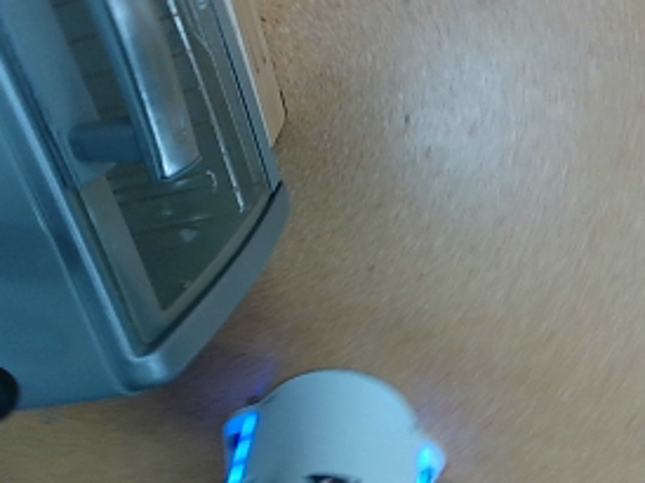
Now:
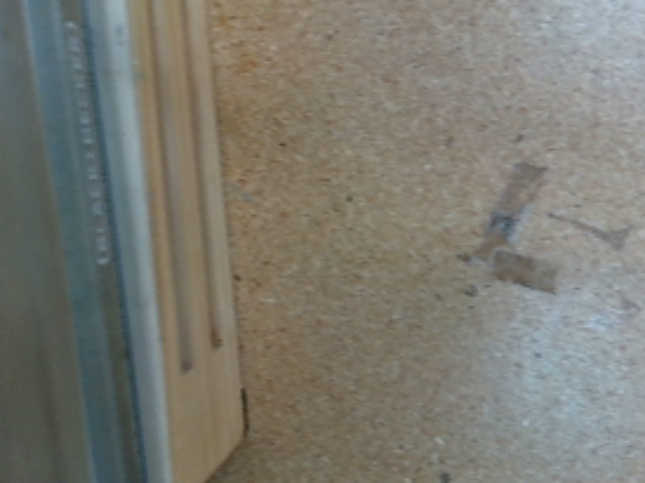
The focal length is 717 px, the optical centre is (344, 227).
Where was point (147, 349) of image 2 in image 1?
[240, 56]
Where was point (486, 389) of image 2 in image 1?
[422, 59]
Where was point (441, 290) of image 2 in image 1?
[388, 3]
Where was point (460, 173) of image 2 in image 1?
out of view
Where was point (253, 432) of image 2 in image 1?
[290, 115]
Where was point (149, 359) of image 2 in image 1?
[243, 61]
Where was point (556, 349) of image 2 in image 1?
[458, 26]
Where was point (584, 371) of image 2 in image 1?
[475, 36]
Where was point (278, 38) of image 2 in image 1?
out of view
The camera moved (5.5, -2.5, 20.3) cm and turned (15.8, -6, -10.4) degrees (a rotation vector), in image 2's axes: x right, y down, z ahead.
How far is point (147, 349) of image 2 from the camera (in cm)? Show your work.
Same point in image 1: (240, 56)
Lens distortion: small
Without the rotation = (240, 56) rotated by (-15.8, 6, 10.4) degrees = (331, 248)
Disparity in x = 331 - 147 = 184 px
Pixels from centre = 331 - 344 = -13 px
Depth = (focal length · move right - pixels from centre · move ahead) / disparity = (717 · 5.5 - (-13) · 20.3) / 184 = (3943.5 - (-263.9)) / 184 = 4207.4 / 184 = 22.9 cm
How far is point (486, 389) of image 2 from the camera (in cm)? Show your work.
Same point in image 1: (422, 59)
Lens distortion: small
Without the rotation = (422, 59) rotated by (-15.8, 6, 10.4) degrees = (508, 281)
Disparity in y = 281 - 389 = -108 px
Pixels from centre = 281 - 227 = 54 px
Depth = (focal length · move down - pixels from centre · move ahead) / disparity = (717 · (-2.5) - 54 · 20.3) / (-108) = (-1792.5 - 1096.2) / (-108) = -2888.7 / (-108) = 26.7 cm
